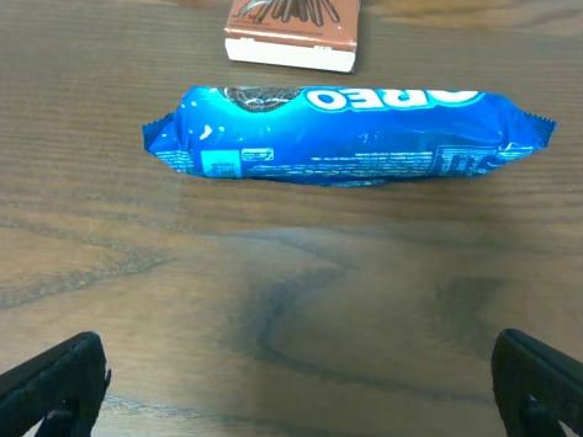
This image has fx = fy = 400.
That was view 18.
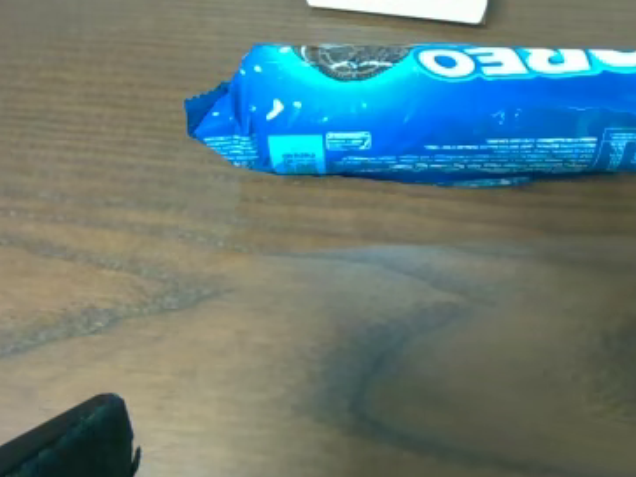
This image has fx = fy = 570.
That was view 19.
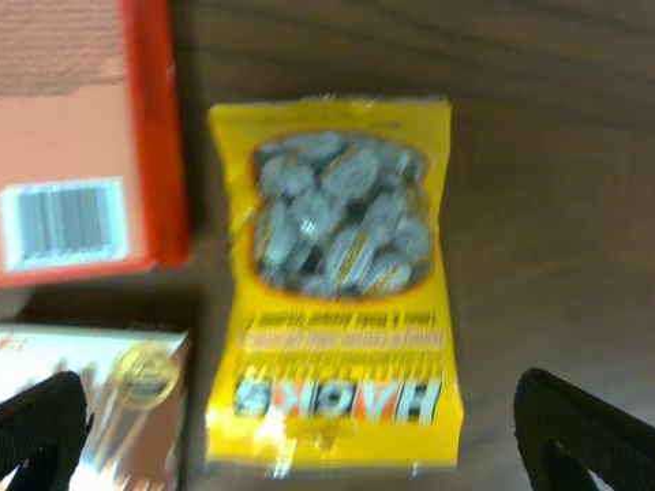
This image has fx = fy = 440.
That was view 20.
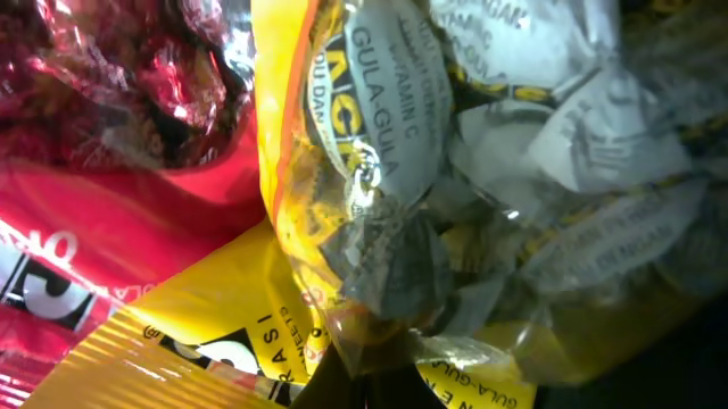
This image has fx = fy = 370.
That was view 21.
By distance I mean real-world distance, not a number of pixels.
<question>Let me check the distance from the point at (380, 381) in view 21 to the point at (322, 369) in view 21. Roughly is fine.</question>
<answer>1 centimeter</answer>
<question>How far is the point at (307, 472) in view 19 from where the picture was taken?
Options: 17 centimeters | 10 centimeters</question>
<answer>17 centimeters</answer>
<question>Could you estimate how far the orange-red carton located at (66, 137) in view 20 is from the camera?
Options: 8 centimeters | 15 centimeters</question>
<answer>15 centimeters</answer>
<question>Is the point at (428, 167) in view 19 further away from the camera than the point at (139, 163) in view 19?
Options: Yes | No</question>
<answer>No</answer>
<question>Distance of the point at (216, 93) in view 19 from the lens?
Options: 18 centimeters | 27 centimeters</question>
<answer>18 centimeters</answer>
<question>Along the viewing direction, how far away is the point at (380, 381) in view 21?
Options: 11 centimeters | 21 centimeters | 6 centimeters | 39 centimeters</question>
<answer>6 centimeters</answer>
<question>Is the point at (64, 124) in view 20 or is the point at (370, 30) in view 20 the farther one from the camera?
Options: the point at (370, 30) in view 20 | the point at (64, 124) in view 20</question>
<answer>the point at (370, 30) in view 20</answer>
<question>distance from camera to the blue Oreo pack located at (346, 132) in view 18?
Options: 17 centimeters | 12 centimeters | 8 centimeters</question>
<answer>17 centimeters</answer>
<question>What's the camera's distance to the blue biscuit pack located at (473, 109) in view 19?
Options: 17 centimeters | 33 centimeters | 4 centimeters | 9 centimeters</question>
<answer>17 centimeters</answer>
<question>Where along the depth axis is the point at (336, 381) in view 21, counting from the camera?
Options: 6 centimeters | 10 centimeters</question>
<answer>6 centimeters</answer>
